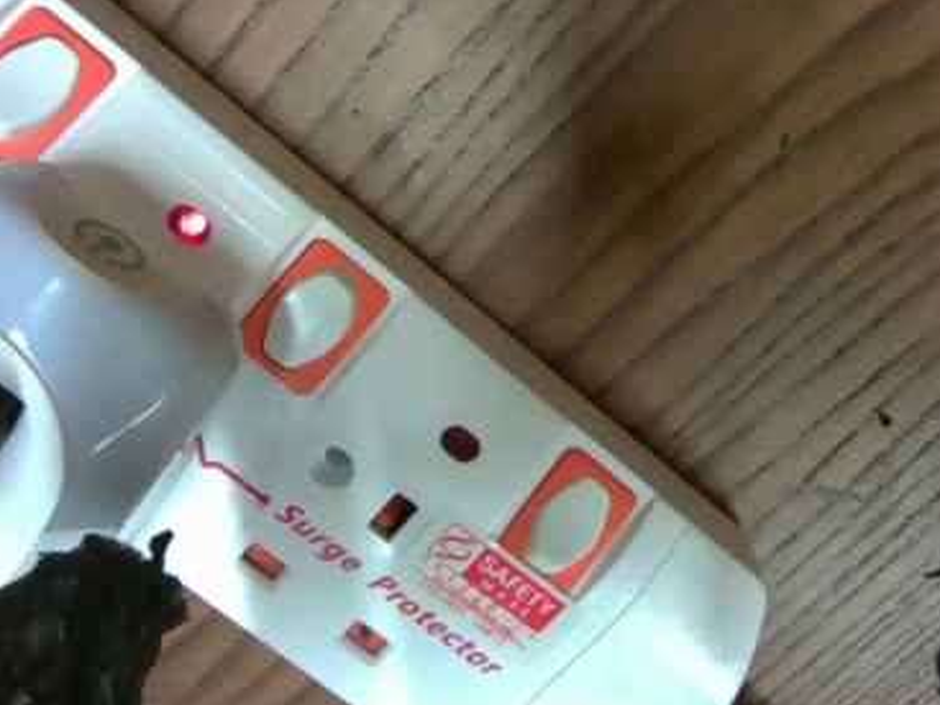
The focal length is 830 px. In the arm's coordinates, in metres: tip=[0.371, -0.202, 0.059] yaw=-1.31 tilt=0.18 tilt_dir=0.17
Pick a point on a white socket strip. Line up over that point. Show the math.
White socket strip: pixel (436, 531)
Spot straight below the gripper: (560, 419)
Error right in the picture: about -0.020 m
Error up in the picture: about -0.018 m
Picture right, in the arm's axes = (cos(yaw), sin(yaw)) = (cos(-1.31), sin(-1.31)) = (0.258, -0.966)
Picture up, in the arm's axes = (-sin(yaw), cos(yaw)) = (0.966, 0.258)
Move = error right * picture right + error up * picture up = -0.020 * (0.258, -0.966) + (-0.018) * (0.966, 0.258) = (-0.023, 0.015) m
New position = tip + move = (0.371, -0.202) + (-0.023, 0.015) = (0.348, -0.187) m
Distance to move = sqrt((-0.023)^2 + 0.015^2) = 0.027 m
Lined up before moving (within 0.02 m)? 0.027 >= 0.02, so no
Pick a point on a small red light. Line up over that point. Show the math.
Small red light: pixel (188, 221)
Spot straight below the gripper: (560, 419)
Error right in the picture: about -0.058 m
Error up in the picture: about 0.034 m
Picture right, in the arm's axes = (cos(yaw), sin(yaw)) = (cos(-1.31), sin(-1.31)) = (0.258, -0.966)
Picture up, in the arm's axes = (-sin(yaw), cos(yaw)) = (0.966, 0.258)
Move = error right * picture right + error up * picture up = -0.058 * (0.258, -0.966) + 0.034 * (0.966, 0.258) = (0.018, 0.065) m
New position = tip + move = (0.371, -0.202) + (0.018, 0.065) = (0.389, -0.137) m
Distance to move = sqrt(0.018^2 + 0.065^2) = 0.067 m
Lined up before moving (within 0.02 m)? 0.067 >= 0.02, so no
